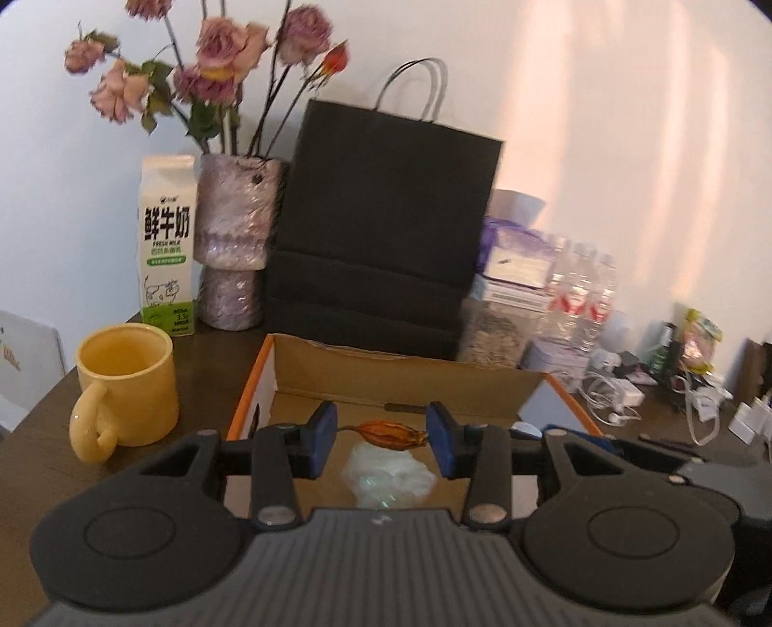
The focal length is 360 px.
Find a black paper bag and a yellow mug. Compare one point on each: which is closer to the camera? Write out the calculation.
Black paper bag: at (386, 231), depth ≈ 44.2 cm
Yellow mug: at (127, 381), depth ≈ 22.7 cm
Comparison: 22.7 < 44.2
Closer: yellow mug
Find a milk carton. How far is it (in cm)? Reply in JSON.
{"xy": [166, 251], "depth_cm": 37.8}
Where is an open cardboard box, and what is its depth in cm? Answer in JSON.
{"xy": [410, 381], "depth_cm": 39.3}
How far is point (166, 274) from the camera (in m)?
0.390
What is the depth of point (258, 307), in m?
0.497
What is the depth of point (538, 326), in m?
0.576
